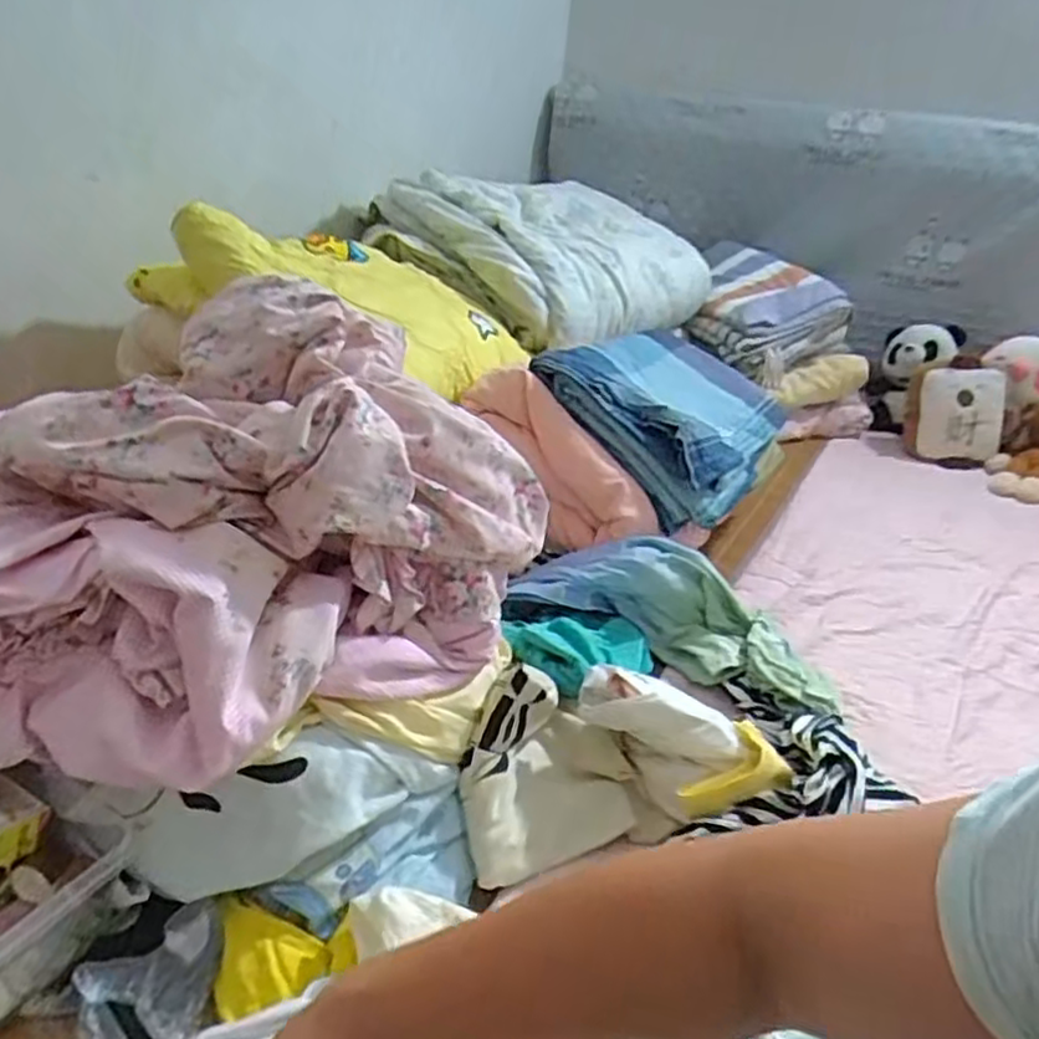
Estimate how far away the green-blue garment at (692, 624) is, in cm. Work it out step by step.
Edges: (521, 574), (840, 711)
True span ≈ 37.6 cm
Span in pixels = √((840 - 521)² + (711 - 574)²) = 347 px
Focal length ≈ 800 px
Distance from the camera = focal length × true span / span in pixels = 800 × 37.6 / 347 = 86.7 cm
